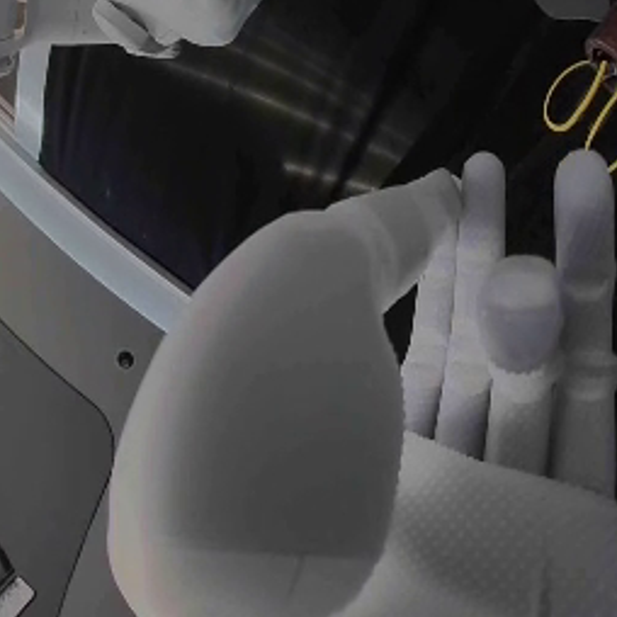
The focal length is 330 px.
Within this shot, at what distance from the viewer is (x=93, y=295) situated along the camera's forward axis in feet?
4.289

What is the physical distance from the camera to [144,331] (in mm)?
1372

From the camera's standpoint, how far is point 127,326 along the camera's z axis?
52.57 inches

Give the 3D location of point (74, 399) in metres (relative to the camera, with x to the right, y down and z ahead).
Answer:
(-0.890, 0.281, 1.085)

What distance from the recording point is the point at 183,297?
61.27 inches

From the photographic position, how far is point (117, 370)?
123.0 centimetres

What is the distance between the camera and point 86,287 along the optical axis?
4.266ft

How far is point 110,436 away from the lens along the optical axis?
3.622ft

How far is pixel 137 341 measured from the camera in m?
1.331

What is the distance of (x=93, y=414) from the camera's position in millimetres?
1103

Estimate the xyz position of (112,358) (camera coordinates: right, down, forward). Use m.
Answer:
(-0.800, 0.169, 1.240)
